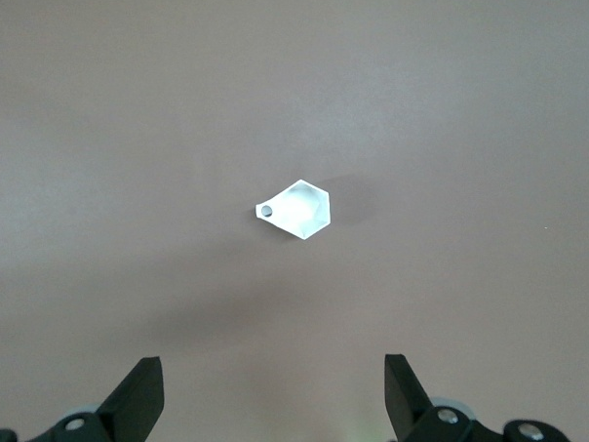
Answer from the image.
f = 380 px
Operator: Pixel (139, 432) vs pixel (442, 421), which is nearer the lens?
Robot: Pixel (442, 421)
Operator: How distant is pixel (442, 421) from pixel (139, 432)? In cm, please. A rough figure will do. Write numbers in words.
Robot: Ten centimetres
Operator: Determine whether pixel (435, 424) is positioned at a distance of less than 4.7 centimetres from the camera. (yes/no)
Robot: No
